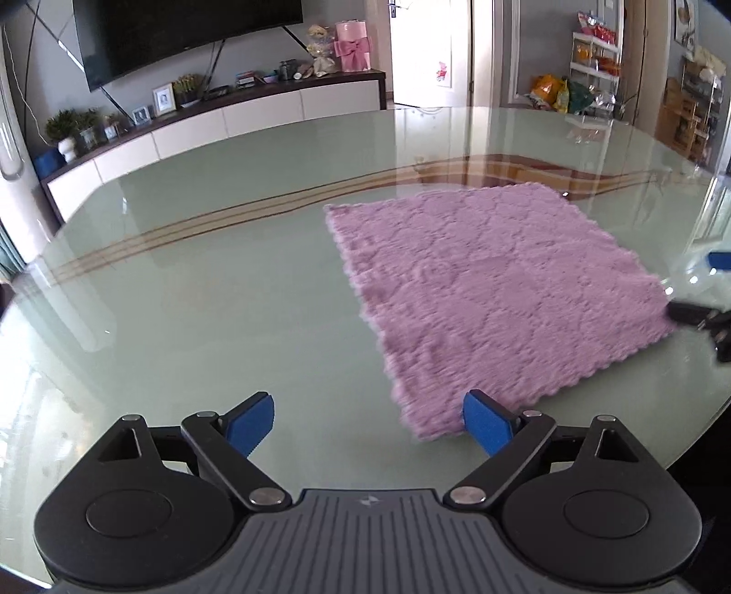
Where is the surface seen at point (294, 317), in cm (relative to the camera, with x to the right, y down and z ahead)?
(-4.6, 0.1, 20.7)

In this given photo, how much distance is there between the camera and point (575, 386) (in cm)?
15.7

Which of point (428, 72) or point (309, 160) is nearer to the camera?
point (309, 160)

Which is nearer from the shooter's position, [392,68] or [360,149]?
[360,149]

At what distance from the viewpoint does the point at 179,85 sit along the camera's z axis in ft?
4.294

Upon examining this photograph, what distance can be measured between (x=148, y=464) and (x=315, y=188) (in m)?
0.312

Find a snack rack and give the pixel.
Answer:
(594,60)

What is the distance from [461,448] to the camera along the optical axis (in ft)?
0.470

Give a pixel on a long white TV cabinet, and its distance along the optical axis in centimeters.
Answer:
[219,124], 132.9 centimeters

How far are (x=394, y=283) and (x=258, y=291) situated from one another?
9.2cm

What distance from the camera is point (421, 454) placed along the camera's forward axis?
0.472 ft

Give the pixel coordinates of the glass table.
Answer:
(206,311)

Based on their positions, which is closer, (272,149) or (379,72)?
(272,149)

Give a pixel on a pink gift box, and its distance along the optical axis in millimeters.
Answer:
(352, 46), 1333 millimeters

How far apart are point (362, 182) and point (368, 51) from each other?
5.239 ft

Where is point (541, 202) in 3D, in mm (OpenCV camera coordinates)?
(162, -106, 281)

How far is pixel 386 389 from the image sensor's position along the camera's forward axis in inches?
6.69

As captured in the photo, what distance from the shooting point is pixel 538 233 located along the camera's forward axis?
0.244 metres

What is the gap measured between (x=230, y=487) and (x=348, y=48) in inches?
74.15

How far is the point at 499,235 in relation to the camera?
9.60 inches

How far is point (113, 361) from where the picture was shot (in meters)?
0.190

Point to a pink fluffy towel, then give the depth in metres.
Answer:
[498,293], 0.205 metres
